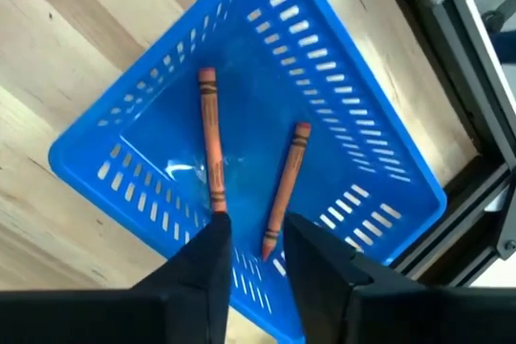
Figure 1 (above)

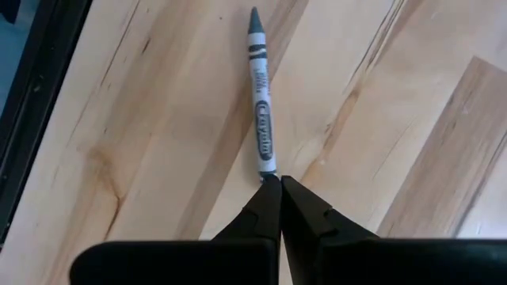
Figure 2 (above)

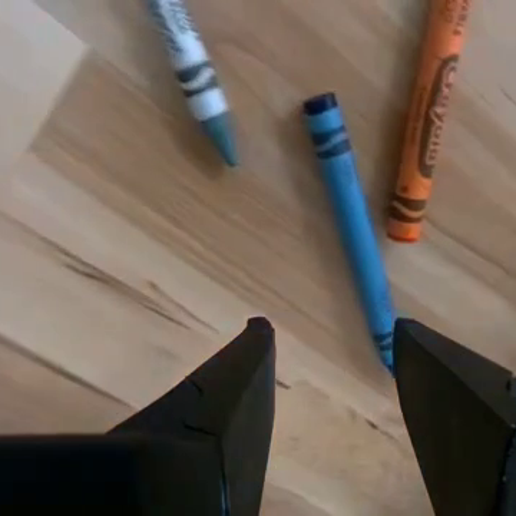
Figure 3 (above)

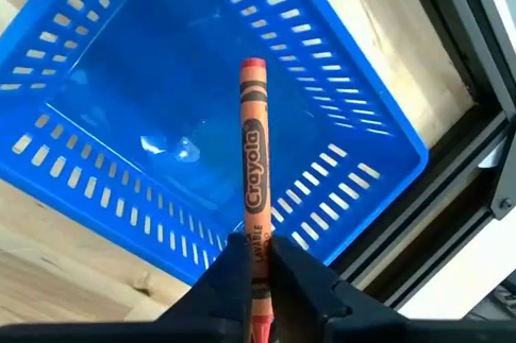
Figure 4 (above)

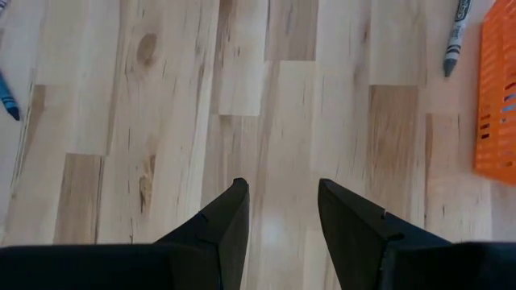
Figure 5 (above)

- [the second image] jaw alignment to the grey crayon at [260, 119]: 1 cm to the left, 2 cm up
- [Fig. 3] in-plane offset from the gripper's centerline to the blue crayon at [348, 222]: 0 cm to the right, 2 cm up
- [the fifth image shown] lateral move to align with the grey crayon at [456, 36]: 14 cm to the right
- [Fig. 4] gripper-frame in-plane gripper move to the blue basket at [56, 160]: 8 cm to the left, 2 cm up
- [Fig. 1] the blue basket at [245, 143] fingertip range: 8 cm
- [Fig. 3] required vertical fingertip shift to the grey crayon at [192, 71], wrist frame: 6 cm up
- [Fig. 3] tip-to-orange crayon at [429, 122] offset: 2 cm to the right, 5 cm up, 2 cm forward
